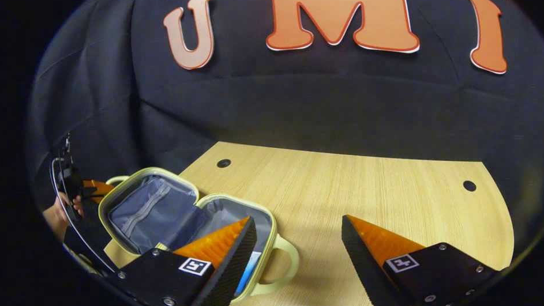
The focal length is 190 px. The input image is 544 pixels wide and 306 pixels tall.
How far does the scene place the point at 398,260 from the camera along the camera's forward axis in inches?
2.46

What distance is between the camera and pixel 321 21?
1.032 feet

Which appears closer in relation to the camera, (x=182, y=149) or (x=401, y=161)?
(x=401, y=161)

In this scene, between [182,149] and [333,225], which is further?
[182,149]

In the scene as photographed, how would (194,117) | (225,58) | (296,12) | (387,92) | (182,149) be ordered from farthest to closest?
1. (182,149)
2. (194,117)
3. (225,58)
4. (387,92)
5. (296,12)

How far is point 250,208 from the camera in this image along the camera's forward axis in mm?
412

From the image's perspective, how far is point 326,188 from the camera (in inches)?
19.84

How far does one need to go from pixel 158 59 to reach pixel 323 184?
85.2 centimetres

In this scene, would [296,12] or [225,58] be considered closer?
[296,12]

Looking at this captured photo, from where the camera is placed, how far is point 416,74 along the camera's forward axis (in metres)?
0.306

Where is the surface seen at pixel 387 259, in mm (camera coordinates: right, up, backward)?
(60, -69, -72)

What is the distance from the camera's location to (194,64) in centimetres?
54.8

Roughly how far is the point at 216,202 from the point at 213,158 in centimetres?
31.7

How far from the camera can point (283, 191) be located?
20.75 inches

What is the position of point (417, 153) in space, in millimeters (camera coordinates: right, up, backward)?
(465, -12, -470)

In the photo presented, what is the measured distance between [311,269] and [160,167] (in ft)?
3.168

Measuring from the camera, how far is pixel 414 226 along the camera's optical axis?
320 millimetres

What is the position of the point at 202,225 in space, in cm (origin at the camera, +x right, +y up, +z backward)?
(-17.9, -20.5, -41.3)

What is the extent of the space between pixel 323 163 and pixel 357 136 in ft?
0.492

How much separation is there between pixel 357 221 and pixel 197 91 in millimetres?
692

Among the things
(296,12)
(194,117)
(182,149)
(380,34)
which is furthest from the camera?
(182,149)

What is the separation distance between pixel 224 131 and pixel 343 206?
1.767 ft

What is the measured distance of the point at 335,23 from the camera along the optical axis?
306mm
